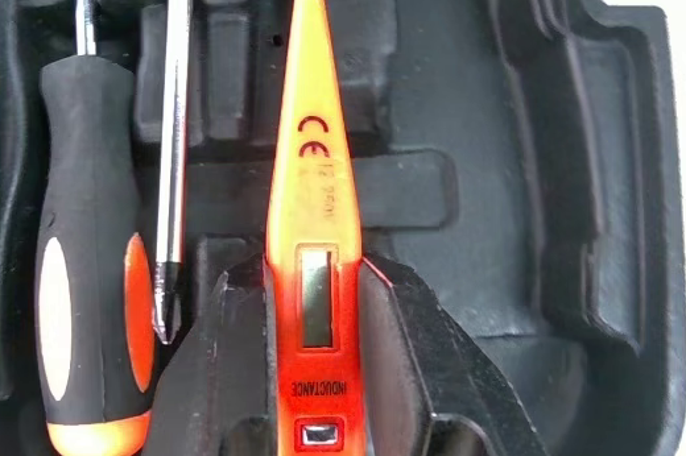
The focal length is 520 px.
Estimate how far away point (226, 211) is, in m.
0.120
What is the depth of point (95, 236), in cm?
10.2
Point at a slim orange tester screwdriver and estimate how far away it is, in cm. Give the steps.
Location: (313, 215)
Edges: (266, 237), (360, 235)
Size in the image = √((360 - 266)² + (237 - 235)²) = 94 px
Physical size ≈ 1.6 cm
Depth = focal length · physical size / size in the image = 520 · 1.6 / 94 = 8.9 cm
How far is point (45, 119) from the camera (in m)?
0.112
